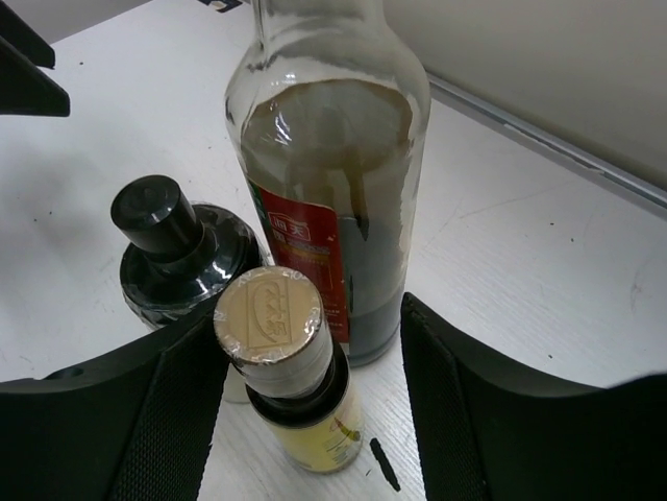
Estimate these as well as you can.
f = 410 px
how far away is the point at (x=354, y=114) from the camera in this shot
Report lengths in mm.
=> About 113 millimetres.
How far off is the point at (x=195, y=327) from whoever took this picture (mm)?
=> About 108 millimetres.
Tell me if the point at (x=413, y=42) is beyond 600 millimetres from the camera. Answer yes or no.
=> No.
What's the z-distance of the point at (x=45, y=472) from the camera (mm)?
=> About 57 millimetres.
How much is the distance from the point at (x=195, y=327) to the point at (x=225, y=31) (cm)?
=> About 48.5 centimetres.
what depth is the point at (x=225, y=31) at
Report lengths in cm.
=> About 48.7 centimetres.
